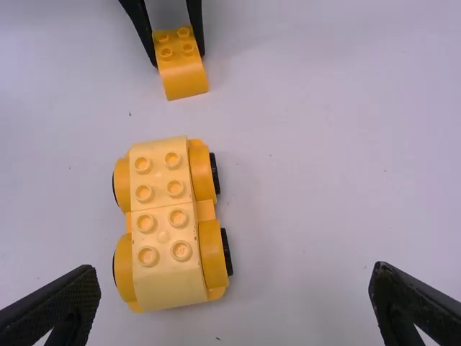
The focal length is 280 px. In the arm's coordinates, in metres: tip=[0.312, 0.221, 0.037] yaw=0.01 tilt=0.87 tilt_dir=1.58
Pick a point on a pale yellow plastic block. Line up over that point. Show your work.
Pale yellow plastic block: at (160, 183)
Where the gripper would land: (234, 289)
Offset right in the picture ≈ -0.038 m
Offset up in the picture ≈ 0.049 m
Picture right, in the arm's axes = (cos(yaw), sin(yaw)) = (cos(0.01), sin(0.01)) = (1.000, 0.010)
Picture up, in the arm's axes = (-sin(yaw), cos(yaw)) = (-0.010, 1.000)
Move = offset right × picture right + offset up × picture up = -0.038 × (1.000, 0.010) + 0.049 × (-0.010, 1.000) = (-0.038, 0.049) m
Goal = tip + move = (0.312, 0.221) + (-0.038, 0.049) = (0.274, 0.270) m
Distance to move = √((-0.038)² + 0.049²) = 0.062 m
Lined up before moving (within 0.02 m)? 0.062 ≥ 0.02, so no
